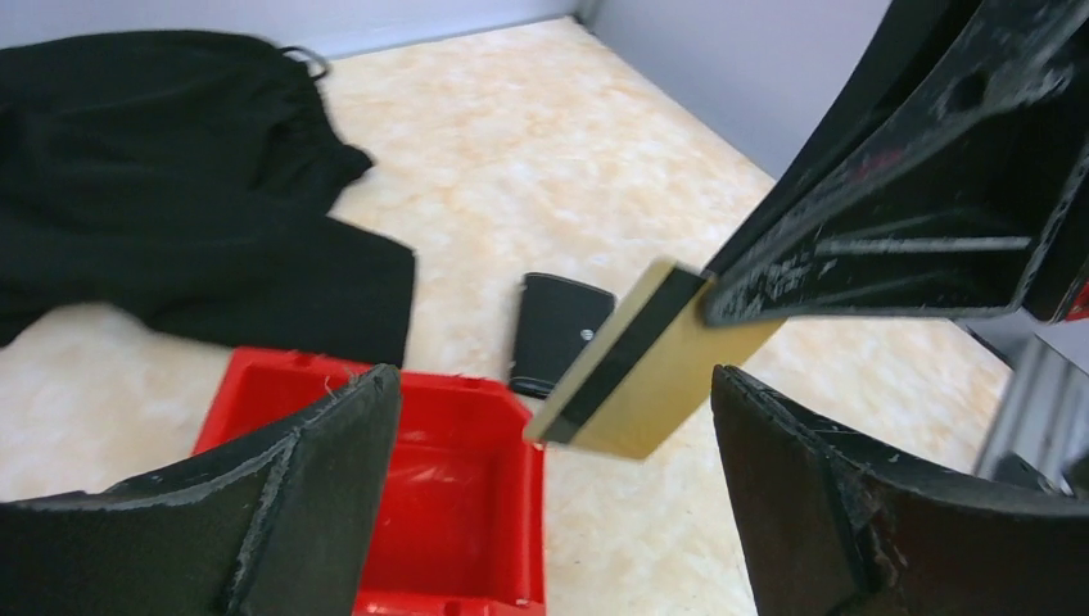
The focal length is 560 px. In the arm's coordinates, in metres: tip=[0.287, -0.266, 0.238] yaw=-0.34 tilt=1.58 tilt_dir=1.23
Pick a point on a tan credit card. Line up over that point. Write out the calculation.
Tan credit card: pixel (633, 388)
Spot straight below the gripper: (457, 588)
Offset right in the image ≈ 0.034 m
Offset up in the image ≈ 0.018 m
Image right, in the arm's axes = (cos(yaw), sin(yaw)) = (cos(-0.34), sin(-0.34)) = (0.943, -0.333)
Image up, in the arm's axes = (-sin(yaw), cos(yaw)) = (0.333, 0.943)
Move = offset right × image right + offset up × image up = 0.034 × (0.943, -0.333) + 0.018 × (0.333, 0.943) = (0.038, 0.006) m
New position = tip + move = (0.287, -0.266) + (0.038, 0.006) = (0.325, -0.260) m
Distance to move = √(0.038² + 0.006²) = 0.038 m
Lined up before the move (within 0.02 m)? 0.038 ≥ 0.02, so no
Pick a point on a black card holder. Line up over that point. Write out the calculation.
Black card holder: pixel (565, 308)
Spot straight below the gripper: (457, 588)
Offset right in the image ≈ 0.060 m
Offset up in the image ≈ 0.202 m
Image right, in the arm's axes = (cos(yaw), sin(yaw)) = (cos(-0.34), sin(-0.34)) = (0.943, -0.333)
Image up, in the arm's axes = (-sin(yaw), cos(yaw)) = (0.333, 0.943)
Move = offset right × image right + offset up × image up = 0.060 × (0.943, -0.333) + 0.202 × (0.333, 0.943) = (0.124, 0.171) m
New position = tip + move = (0.287, -0.266) + (0.124, 0.171) = (0.411, -0.095) m
Distance to move = √(0.124² + 0.171²) = 0.211 m
Lined up before the move (within 0.02 m)? 0.211 ≥ 0.02, so no
